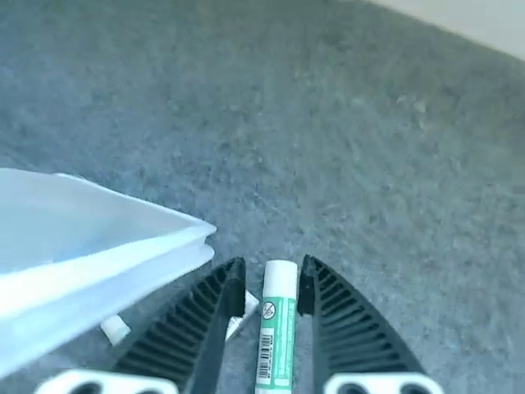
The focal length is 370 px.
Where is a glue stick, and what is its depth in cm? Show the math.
Location: (277, 328)
Opposite edges: (260, 326), (295, 327)
Apparent size = √((295 − 260)² + (327 − 326)²) = 35 px
Actual size ≈ 2.0 cm
Depth = focal length × actual size / apparent size = 370 × 2.0 / 35 = 21.1 cm
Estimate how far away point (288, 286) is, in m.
0.217
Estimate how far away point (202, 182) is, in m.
0.267
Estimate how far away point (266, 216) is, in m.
0.256
